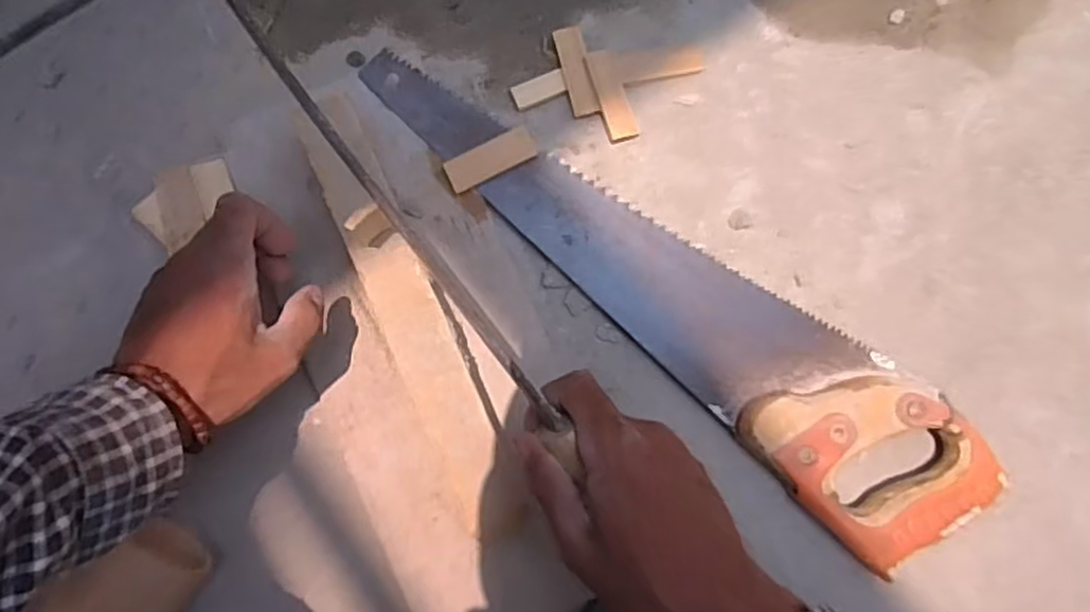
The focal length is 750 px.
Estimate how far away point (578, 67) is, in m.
0.531
